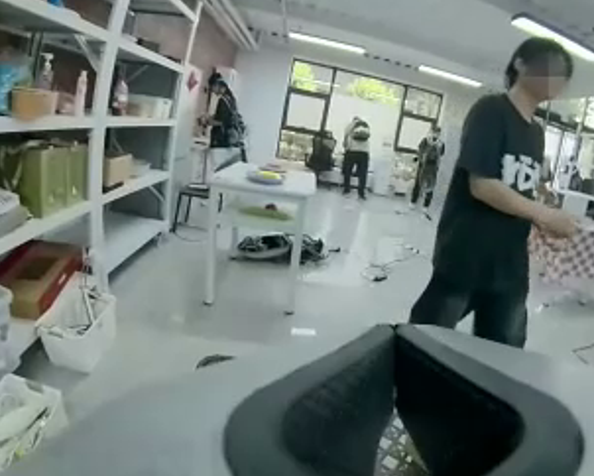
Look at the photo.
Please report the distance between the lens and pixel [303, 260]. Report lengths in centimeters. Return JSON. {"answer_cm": 268.5}
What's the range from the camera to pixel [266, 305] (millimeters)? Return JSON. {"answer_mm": 2018}
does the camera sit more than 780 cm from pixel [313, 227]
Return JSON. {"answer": false}
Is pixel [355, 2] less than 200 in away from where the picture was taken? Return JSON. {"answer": true}
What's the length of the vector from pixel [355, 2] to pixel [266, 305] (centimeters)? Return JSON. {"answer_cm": 380.4}
